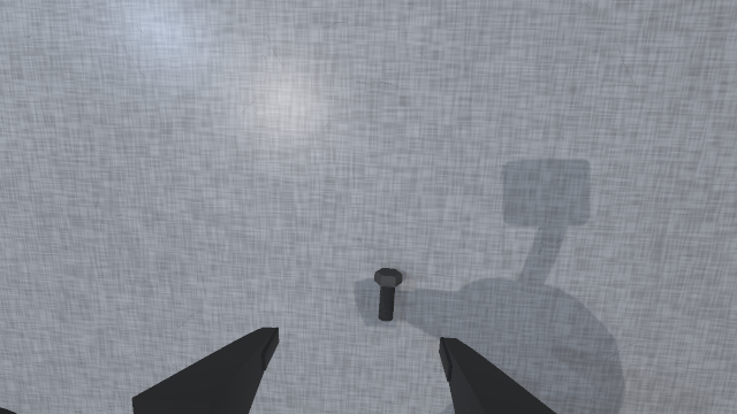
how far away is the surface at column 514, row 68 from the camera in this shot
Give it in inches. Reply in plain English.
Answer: The surface at column 514, row 68 lies at roughly 7.8 in from the camera.
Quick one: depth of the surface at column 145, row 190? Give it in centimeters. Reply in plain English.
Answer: From the lens, the surface at column 145, row 190 is about 22.9 cm away.
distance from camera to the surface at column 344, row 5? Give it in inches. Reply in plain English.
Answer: Looking through the camera, the surface at column 344, row 5 is about 7.8 in away.
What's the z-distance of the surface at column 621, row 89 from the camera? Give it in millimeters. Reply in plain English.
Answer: The surface at column 621, row 89 is at a depth of 196 mm.
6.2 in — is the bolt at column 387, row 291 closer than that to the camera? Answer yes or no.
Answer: no
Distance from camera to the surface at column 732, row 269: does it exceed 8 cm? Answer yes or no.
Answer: yes
